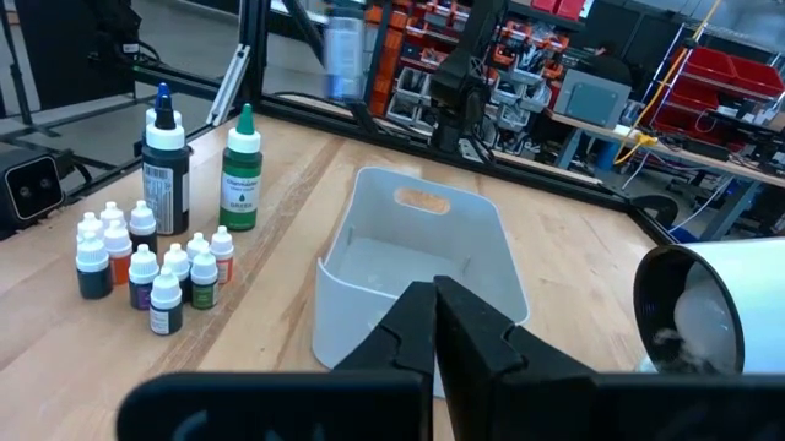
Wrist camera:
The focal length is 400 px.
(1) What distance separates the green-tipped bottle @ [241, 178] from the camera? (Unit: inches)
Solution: In this image, the depth of the green-tipped bottle @ [241, 178] is roughly 14.2 inches.
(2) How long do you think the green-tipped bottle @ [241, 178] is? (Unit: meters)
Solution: At its longest, the green-tipped bottle @ [241, 178] measures roughly 0.120 meters.
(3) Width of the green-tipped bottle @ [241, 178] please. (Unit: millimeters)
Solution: The true width of the green-tipped bottle @ [241, 178] is 33 millimeters.
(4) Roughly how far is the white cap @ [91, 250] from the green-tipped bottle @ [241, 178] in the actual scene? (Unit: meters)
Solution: From the white cap @ [91, 250] to the green-tipped bottle @ [241, 178] it is 0.132 meters.
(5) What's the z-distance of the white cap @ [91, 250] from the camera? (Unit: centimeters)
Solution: The camera is separated from the white cap @ [91, 250] by 26.1 centimeters.
